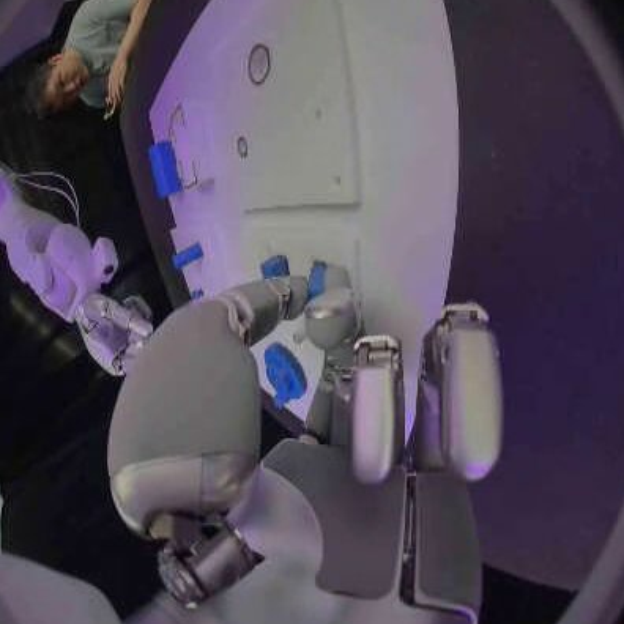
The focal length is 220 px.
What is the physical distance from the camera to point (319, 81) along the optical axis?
3.58 inches

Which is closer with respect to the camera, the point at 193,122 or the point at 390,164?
the point at 390,164

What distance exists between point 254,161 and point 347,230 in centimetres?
7.9

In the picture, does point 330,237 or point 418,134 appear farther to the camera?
point 330,237

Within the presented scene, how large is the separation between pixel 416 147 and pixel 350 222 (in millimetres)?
52

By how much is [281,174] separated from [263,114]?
3.6cm

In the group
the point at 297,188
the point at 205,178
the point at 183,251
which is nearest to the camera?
the point at 297,188

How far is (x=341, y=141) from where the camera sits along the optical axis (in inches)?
3.97

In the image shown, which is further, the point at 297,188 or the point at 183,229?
the point at 183,229

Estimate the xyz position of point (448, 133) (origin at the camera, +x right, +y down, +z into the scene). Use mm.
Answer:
(63, -65, 75)

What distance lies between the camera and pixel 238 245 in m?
0.196

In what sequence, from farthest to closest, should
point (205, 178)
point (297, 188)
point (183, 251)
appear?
point (183, 251) > point (205, 178) > point (297, 188)

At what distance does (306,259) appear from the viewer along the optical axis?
15.5 centimetres

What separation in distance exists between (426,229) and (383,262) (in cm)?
3.0

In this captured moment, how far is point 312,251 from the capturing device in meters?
0.149

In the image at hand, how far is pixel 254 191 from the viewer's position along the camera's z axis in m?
0.149

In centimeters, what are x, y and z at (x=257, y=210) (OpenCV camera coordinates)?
(-4.3, -6.6, 16.2)

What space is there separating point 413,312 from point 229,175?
16.4 centimetres

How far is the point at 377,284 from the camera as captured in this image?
13.1 centimetres

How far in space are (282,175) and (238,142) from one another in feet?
0.159

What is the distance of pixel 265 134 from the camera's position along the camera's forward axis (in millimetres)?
123

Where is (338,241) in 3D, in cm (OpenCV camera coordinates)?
(1.7, -3.6, 13.4)

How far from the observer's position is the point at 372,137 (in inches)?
3.77
